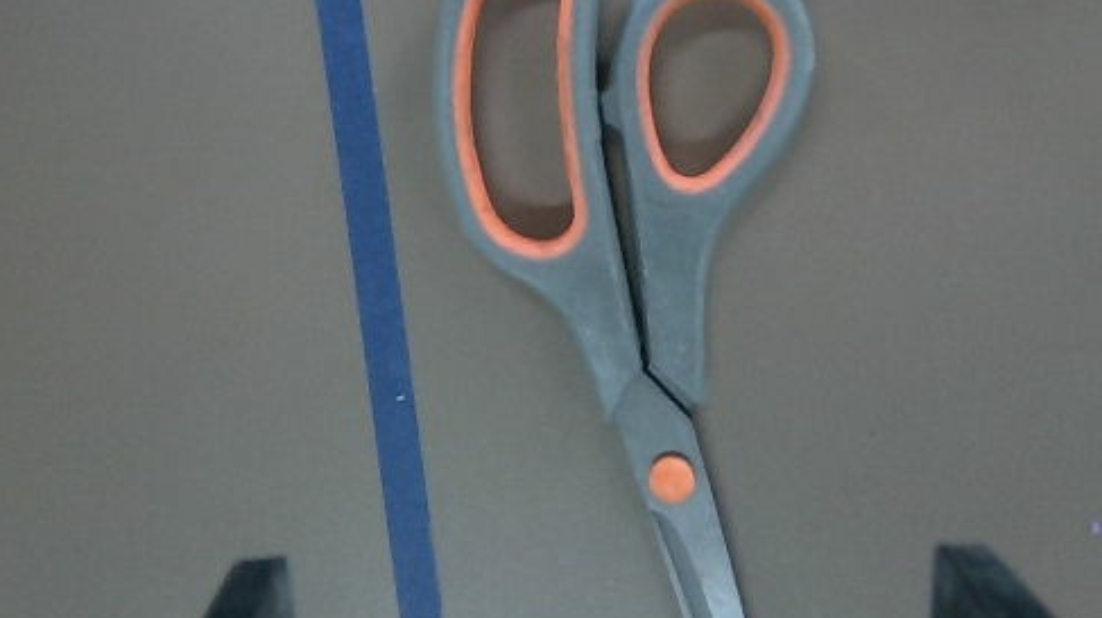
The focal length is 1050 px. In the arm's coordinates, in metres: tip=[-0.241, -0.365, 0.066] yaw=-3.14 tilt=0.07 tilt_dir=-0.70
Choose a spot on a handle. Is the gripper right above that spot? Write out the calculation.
Handle: at (575, 265)
Going straight down, the gripper lands at: (601, 439)
Error right in the image ≈ -0.005 m
Error up in the image ≈ 0.040 m
Image right, in the arm's axes = (cos(yaw), sin(yaw)) = (cos(-3.14), sin(-3.14)) = (-1.000, -0.002)
Image up, in the arm's axes = (-sin(yaw), cos(yaw)) = (0.002, -1.000)
Move = error right × image right + error up × image up = -0.005 × (-1.000, -0.002) + 0.040 × (0.002, -1.000) = (0.005, -0.040) m
Target = tip + move = (-0.241, -0.365) + (0.005, -0.040) = (-0.236, -0.405) m
Distance to move = √(0.005² + (-0.040)²) = 0.040 m
Lined up (within 0.02 m)? 0.040 ≥ 0.02, so no
